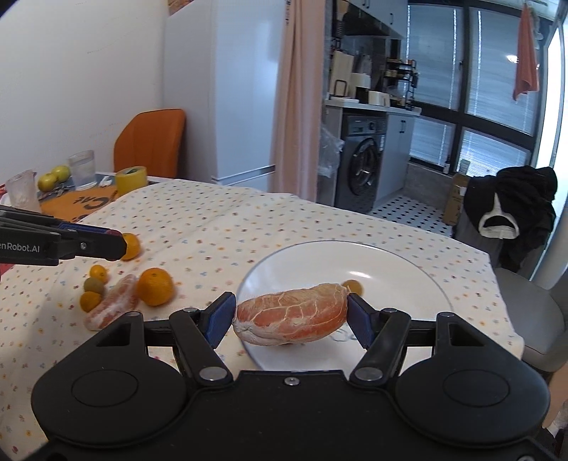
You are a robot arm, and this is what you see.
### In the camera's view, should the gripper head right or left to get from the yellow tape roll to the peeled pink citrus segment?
right

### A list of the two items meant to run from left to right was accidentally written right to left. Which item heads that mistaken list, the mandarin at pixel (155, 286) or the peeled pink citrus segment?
the peeled pink citrus segment

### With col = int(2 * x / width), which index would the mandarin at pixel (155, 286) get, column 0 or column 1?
column 0

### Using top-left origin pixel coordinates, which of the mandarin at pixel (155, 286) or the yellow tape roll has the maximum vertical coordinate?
the mandarin

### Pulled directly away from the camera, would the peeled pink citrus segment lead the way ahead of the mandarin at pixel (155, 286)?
no

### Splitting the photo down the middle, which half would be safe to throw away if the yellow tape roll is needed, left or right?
right

